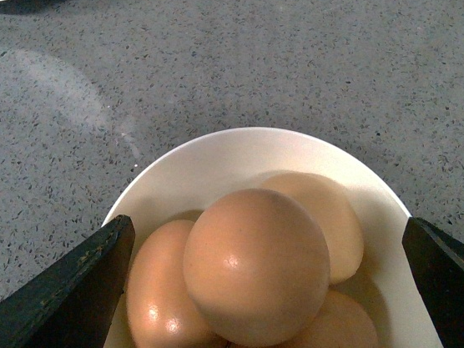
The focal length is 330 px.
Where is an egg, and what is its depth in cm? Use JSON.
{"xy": [256, 262], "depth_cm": 8.0}
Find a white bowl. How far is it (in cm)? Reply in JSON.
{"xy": [219, 163], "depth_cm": 14.7}
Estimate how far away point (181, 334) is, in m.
0.107
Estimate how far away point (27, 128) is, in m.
0.209
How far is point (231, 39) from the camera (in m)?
0.246
